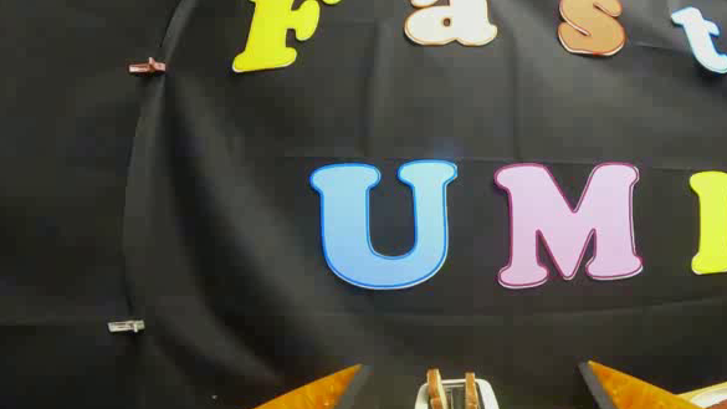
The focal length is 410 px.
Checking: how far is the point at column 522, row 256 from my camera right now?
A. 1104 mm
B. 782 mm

B

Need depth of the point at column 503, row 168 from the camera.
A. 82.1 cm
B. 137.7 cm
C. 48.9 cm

A

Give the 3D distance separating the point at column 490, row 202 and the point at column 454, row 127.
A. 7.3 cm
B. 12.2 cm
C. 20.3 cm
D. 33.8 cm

C

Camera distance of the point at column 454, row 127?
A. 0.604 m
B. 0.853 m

B

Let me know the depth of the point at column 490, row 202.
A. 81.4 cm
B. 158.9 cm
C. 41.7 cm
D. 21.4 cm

A

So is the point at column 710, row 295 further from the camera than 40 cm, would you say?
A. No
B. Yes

B

